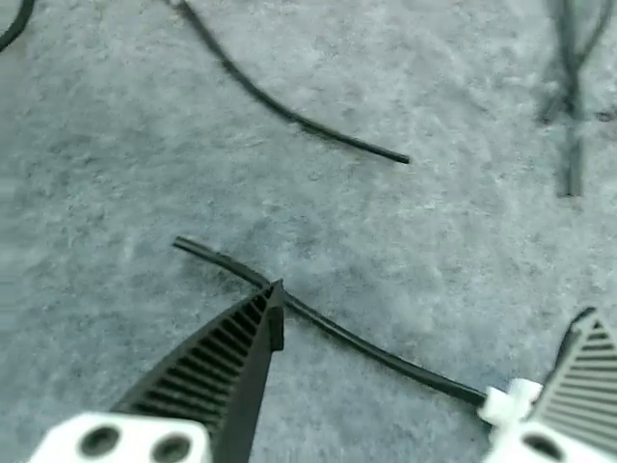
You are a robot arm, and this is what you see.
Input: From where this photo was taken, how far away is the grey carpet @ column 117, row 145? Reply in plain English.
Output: About 0.190 meters from the camera.
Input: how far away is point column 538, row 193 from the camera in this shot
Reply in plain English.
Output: 0.176 meters from the camera.
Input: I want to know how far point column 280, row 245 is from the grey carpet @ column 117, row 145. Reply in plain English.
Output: Roughly 0.085 meters.
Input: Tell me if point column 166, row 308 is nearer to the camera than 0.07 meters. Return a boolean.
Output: false
